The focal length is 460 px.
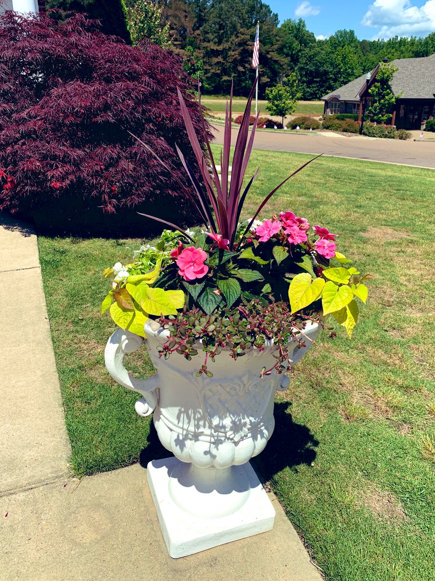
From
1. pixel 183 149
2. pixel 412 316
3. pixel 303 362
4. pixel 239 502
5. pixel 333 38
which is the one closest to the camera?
pixel 239 502

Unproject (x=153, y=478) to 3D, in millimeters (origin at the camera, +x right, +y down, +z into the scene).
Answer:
(-340, 997, 2416)

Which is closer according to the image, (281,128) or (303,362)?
(303,362)

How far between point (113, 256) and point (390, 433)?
12.9 feet

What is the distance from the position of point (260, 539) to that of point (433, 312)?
318 cm

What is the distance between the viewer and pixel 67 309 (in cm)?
439

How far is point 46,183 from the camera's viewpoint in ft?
20.0

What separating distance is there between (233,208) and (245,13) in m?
74.2

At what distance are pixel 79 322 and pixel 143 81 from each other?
3.71 metres

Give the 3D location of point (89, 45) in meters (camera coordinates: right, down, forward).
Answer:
(-1.73, -3.32, 6.24)

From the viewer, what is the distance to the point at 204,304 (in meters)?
1.73

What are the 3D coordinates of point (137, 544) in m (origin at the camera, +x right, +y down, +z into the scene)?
(-0.38, 1.21, 2.16)

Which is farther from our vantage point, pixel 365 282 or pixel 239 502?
pixel 365 282

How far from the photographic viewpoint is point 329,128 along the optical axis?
109 ft

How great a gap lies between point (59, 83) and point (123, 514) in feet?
19.0

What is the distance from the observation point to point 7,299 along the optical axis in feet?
15.1

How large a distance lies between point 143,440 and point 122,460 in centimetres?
18

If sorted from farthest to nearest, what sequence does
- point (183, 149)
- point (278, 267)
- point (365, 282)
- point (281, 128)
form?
point (281, 128)
point (183, 149)
point (365, 282)
point (278, 267)

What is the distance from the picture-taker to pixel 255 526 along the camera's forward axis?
2.22m

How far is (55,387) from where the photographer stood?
3277 millimetres

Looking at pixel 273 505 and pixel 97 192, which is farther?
pixel 97 192

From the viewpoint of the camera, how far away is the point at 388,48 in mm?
76472

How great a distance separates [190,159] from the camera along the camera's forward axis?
6782 mm
